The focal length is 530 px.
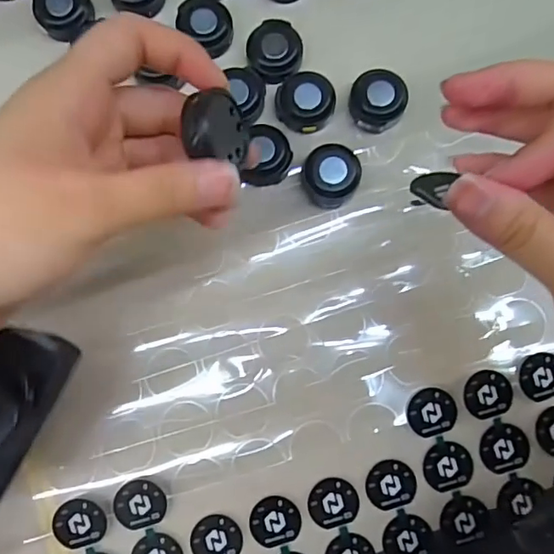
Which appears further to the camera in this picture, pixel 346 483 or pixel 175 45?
pixel 346 483

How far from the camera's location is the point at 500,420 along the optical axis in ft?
0.850

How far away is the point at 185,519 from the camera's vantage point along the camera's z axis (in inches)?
9.99

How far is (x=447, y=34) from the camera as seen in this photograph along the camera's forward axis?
392mm

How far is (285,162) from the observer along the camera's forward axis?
271mm

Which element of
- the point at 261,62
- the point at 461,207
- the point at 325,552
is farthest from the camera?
the point at 261,62

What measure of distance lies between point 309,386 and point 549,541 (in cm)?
11.7

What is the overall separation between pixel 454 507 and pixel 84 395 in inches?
7.42

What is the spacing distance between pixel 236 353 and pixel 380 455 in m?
0.085

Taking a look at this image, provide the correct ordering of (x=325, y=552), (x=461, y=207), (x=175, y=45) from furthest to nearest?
(x=325, y=552) > (x=175, y=45) > (x=461, y=207)

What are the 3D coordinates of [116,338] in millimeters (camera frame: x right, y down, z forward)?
(-81, 31, 271)

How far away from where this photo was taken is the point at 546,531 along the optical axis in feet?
0.585

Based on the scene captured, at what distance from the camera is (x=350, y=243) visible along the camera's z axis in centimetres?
27.6

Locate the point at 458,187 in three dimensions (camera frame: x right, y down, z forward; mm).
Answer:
(52, -26, 153)

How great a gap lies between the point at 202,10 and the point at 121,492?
0.243m

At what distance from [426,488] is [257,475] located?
0.082m

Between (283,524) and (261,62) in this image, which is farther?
(261,62)

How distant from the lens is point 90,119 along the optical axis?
0.548ft

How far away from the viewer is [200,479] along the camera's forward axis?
0.834ft

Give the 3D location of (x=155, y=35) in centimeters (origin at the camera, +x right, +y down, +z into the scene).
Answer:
(-4.0, -7.9, 17.5)

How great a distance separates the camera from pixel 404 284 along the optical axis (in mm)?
269

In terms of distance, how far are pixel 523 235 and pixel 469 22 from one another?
29.5cm

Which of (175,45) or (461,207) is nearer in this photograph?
(461,207)
